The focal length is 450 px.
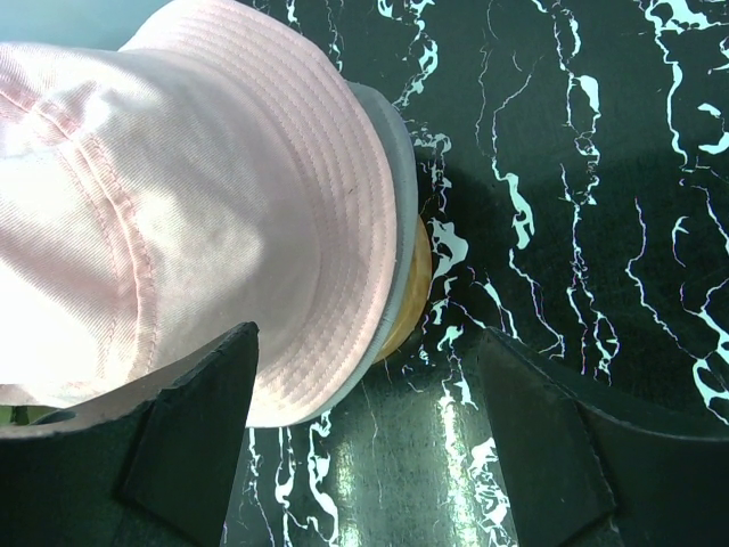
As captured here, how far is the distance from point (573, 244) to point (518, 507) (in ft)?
0.646

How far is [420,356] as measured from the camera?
12.46 inches

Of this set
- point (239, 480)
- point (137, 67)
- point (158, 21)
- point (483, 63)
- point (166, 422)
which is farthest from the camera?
point (239, 480)

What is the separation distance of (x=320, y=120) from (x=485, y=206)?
0.458 ft

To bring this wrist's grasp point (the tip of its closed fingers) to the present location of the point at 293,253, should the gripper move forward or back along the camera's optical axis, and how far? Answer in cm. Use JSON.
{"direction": "forward", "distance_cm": 4.4}

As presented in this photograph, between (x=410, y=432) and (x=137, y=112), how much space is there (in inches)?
10.07

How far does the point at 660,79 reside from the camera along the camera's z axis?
255mm

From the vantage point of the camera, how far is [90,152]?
0.140m

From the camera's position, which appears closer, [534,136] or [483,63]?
[534,136]

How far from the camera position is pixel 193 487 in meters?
0.097

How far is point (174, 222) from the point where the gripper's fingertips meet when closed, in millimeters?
75

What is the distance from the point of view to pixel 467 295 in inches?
11.93

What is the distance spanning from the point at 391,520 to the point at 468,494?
64 millimetres

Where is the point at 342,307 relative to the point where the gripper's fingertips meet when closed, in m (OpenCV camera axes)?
(-0.012, -0.005, 0.080)

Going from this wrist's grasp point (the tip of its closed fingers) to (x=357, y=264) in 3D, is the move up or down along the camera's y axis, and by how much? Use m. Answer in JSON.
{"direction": "up", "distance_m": 0.026}

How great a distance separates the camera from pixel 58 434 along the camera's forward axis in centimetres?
6.1

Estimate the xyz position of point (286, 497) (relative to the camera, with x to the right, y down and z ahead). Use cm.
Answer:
(-6.8, 18.1, 36.6)

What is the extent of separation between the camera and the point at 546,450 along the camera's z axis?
0.305ft

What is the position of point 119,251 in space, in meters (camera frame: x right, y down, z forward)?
(-0.082, -0.009, 0.145)

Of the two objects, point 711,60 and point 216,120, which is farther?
point 711,60

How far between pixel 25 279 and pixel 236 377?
0.073 m

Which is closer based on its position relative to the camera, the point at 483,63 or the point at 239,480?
the point at 483,63

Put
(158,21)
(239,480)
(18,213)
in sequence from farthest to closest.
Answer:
1. (239,480)
2. (158,21)
3. (18,213)

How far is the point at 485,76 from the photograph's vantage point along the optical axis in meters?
0.315

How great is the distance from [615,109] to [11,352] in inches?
12.53

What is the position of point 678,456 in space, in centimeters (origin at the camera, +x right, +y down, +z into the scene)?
(3.7, 2.1, 5.3)

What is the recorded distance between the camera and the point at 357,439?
33.6 centimetres
